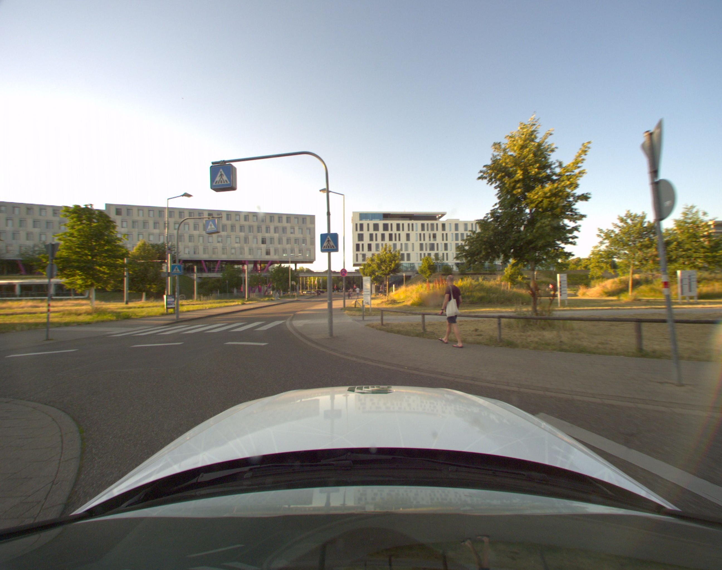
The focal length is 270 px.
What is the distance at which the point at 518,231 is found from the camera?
362 inches

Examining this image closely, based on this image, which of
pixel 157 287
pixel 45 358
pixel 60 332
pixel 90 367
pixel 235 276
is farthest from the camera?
pixel 235 276

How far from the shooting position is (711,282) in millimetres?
25012

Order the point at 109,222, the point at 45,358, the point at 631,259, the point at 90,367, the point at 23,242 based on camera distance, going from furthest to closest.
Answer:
the point at 23,242, the point at 109,222, the point at 631,259, the point at 45,358, the point at 90,367

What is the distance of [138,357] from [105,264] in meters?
19.9

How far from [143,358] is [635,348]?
442 inches

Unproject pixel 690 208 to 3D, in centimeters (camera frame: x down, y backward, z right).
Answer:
(-651, -2379, 2854)

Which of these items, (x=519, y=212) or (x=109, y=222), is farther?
(x=109, y=222)

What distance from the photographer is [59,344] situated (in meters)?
9.75

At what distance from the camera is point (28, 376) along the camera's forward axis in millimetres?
5588

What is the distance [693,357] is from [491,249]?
197 inches

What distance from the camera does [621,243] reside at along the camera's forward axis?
20.1m

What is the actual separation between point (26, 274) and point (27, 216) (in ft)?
55.2

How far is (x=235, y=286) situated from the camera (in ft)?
224

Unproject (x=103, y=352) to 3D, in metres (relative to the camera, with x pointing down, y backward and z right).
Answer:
(1.97, -7.82, -7.61)

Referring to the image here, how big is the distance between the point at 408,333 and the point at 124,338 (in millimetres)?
10992

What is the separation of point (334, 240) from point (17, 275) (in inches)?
4117

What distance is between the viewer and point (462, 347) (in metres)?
6.64

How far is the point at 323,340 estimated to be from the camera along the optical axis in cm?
830

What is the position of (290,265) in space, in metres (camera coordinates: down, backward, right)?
(-4.22, -63.77, -17.85)

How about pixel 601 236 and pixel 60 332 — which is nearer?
pixel 60 332

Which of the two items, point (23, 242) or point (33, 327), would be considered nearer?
point (33, 327)

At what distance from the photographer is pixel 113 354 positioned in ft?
24.4
